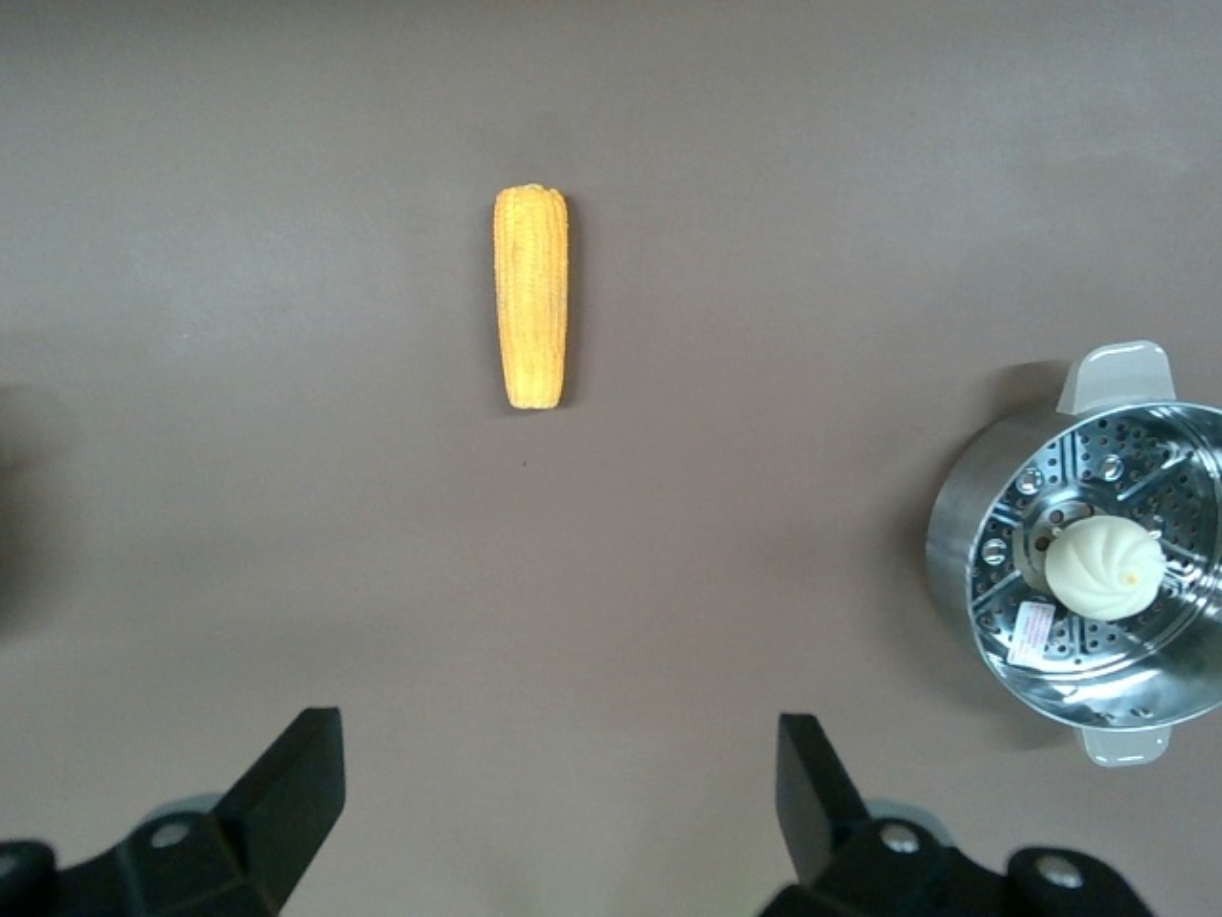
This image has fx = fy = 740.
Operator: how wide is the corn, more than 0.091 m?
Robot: No.
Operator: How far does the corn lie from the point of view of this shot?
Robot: 0.496 m.
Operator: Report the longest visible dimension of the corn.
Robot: 0.151 m.
